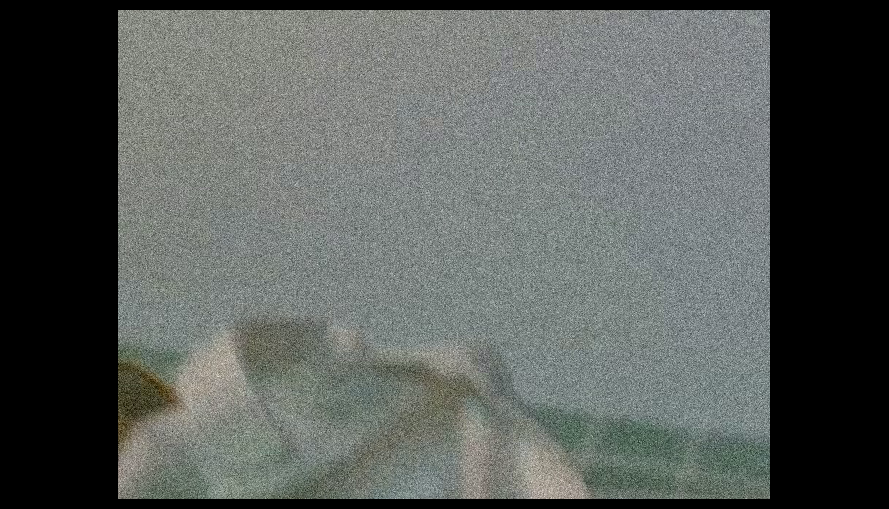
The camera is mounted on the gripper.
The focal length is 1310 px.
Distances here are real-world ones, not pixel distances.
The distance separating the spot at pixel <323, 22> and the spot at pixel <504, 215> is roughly 10.4 centimeters.
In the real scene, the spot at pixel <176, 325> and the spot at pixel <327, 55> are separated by 15.9 centimeters, point to point.
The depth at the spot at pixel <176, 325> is 61.2 centimeters.
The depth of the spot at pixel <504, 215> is 53.6 centimeters.
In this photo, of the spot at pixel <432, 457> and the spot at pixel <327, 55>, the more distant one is the spot at pixel <327, 55>.
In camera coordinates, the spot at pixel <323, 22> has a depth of 52.3 centimeters.
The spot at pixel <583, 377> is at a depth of 55.4 centimeters.
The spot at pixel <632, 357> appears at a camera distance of 54.4 centimeters.
